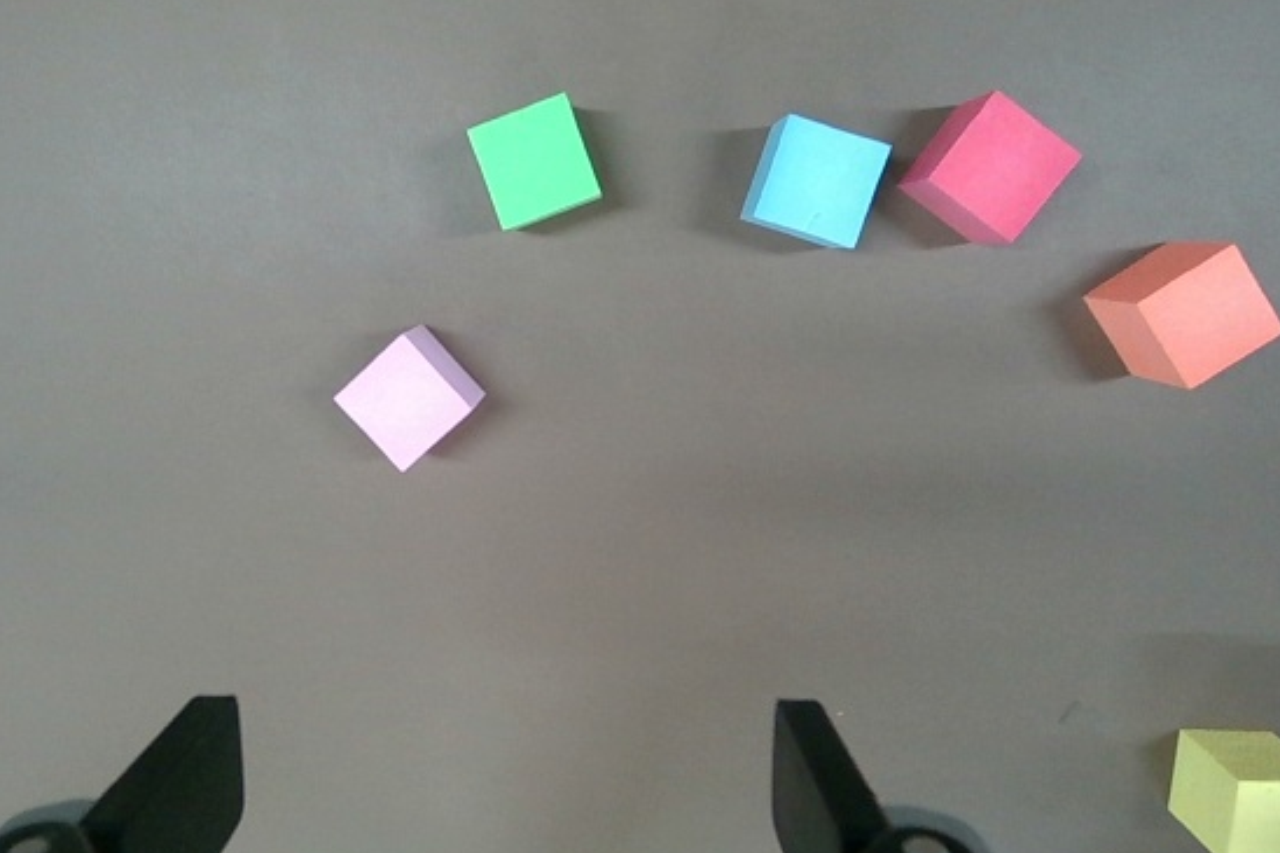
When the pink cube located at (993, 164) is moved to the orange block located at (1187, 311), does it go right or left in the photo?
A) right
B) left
A
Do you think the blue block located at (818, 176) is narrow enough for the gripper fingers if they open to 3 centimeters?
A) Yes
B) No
B
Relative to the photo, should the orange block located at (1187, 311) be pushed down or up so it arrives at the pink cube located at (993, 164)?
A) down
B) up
B
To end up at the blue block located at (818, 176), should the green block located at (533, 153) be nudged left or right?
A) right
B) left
A
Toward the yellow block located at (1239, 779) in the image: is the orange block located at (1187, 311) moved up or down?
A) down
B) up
A
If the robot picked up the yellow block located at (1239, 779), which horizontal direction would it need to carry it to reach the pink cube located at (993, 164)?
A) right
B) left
B
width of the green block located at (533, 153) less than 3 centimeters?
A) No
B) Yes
A
